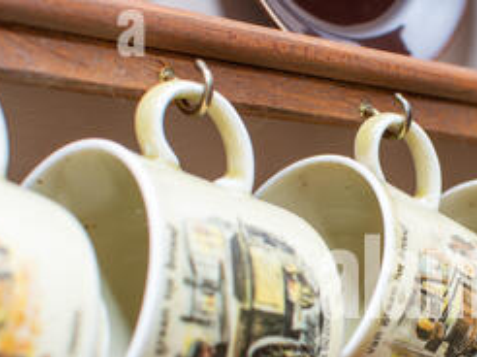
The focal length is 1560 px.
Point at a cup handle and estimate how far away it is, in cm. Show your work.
Location: (216, 113)
Endpoints: (140, 101), (253, 163)
Span in the image = sqrt((253 - 140)^2 + (163 - 101)^2) = 129 px
Real span: about 3.8 cm
Depth = focal length * real span / span in the image = 1560 * 3.8 / 129 = 46.0 cm
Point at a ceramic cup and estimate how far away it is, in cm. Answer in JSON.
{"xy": [200, 297], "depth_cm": 41.5}
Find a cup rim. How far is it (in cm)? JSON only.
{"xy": [152, 255], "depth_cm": 40.6}
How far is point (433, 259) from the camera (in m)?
0.48
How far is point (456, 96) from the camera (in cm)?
53.7
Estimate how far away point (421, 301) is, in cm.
47.5
